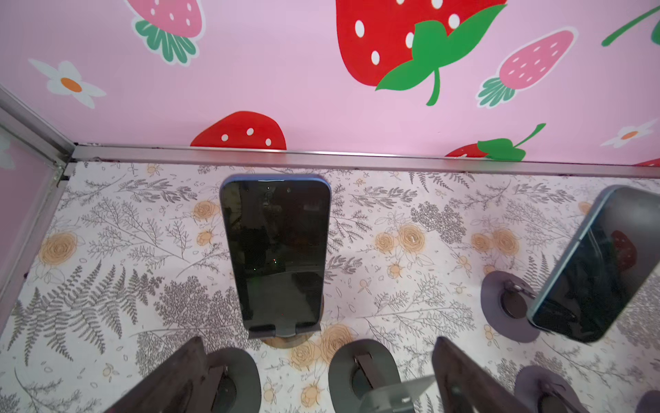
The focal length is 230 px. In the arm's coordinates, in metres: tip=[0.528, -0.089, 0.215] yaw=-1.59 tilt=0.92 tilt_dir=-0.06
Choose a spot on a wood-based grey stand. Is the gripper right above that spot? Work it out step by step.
Wood-based grey stand: at (272, 332)
Going straight down, the gripper lands at: (307, 342)
Gap right in the image ≈ -0.035 m
Gap up in the image ≈ 0.009 m
Image right, in the arm's axes = (cos(yaw), sin(yaw)) = (cos(-1.59), sin(-1.59)) = (-0.019, -1.000)
Image up, in the arm's axes = (-sin(yaw), cos(yaw)) = (1.000, -0.019)
Move = gap right × image right + gap up × image up = -0.035 × (-0.019, -1.000) + 0.009 × (1.000, -0.019) = (0.010, 0.035) m
Target = tip + move = (0.528, -0.089) + (0.010, 0.035) = (0.538, -0.054) m
Length of the move = √(0.010² + 0.035²) = 0.036 m
Lined up (within 0.02 m)? 0.036 ≥ 0.02, so no
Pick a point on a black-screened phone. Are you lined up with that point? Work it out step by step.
Black-screened phone: at (275, 250)
Going straight down, the gripper lands at: (307, 342)
Gap right in the image ≈ -0.028 m
Gap up in the image ≈ 0.058 m
Image right, in the arm's axes = (cos(yaw), sin(yaw)) = (cos(-1.59), sin(-1.59)) = (-0.019, -1.000)
Image up, in the arm's axes = (-sin(yaw), cos(yaw)) = (1.000, -0.019)
Move = gap right × image right + gap up × image up = -0.028 × (-0.019, -1.000) + 0.058 × (1.000, -0.019) = (0.059, 0.027) m
Target = tip + move = (0.528, -0.089) + (0.059, 0.027) = (0.587, -0.062) m
Length of the move = √(0.059² + 0.027²) = 0.065 m
Lined up (within 0.02 m)? 0.065 ≥ 0.02, so no
